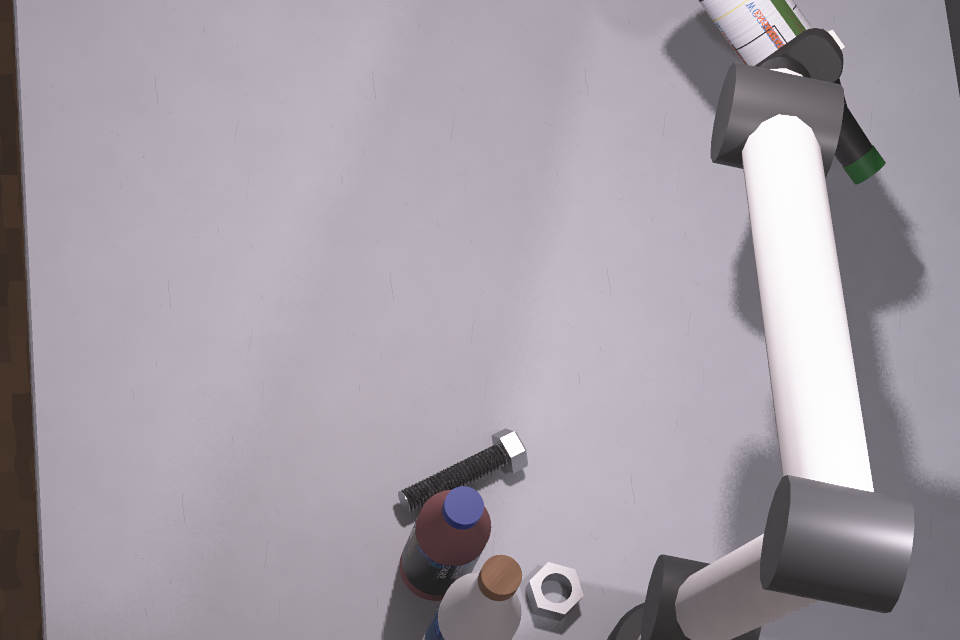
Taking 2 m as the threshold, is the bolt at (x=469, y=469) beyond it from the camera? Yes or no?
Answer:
yes
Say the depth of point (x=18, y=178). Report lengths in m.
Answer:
I'd say 3.7 m.
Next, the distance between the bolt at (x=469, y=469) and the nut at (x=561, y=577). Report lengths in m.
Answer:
That's roughly 0.1 m.
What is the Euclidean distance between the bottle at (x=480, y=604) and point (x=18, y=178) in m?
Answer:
About 1.4 m, straight-line.
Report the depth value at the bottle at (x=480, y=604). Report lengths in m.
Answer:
2.4 m.
